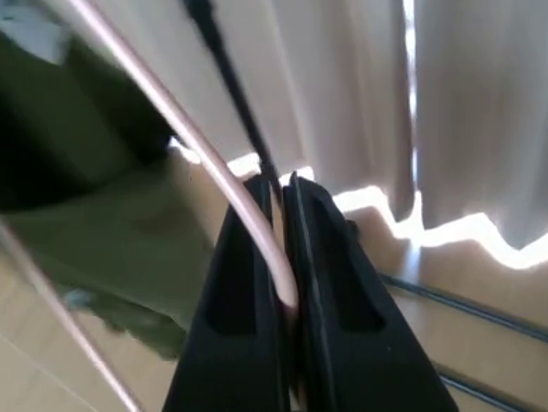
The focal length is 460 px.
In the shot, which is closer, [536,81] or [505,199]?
[536,81]

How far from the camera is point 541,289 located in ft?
3.072

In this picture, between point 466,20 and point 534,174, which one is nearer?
point 466,20

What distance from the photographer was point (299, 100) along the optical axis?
0.868 metres

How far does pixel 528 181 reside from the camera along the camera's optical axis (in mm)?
847

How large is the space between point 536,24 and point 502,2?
0.052 metres

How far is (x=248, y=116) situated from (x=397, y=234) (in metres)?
0.437

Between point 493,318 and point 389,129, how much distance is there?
43.4 cm

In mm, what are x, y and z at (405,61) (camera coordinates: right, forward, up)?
(199, 718, 222)

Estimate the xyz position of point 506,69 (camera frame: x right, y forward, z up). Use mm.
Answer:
(332, 677, 195)

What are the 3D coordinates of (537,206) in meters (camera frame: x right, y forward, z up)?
(0.504, 0.908, -0.001)

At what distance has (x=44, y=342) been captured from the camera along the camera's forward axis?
47.14 inches

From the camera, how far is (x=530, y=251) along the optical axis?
981 millimetres

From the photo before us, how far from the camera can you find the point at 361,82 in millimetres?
796

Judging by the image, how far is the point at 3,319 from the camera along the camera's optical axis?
4.174 feet

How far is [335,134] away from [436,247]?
1.152ft

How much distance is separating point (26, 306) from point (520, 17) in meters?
1.340

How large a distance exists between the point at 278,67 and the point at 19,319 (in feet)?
3.349

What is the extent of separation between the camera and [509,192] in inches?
35.90

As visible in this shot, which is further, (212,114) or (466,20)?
(212,114)

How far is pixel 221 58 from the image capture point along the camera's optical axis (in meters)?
0.874
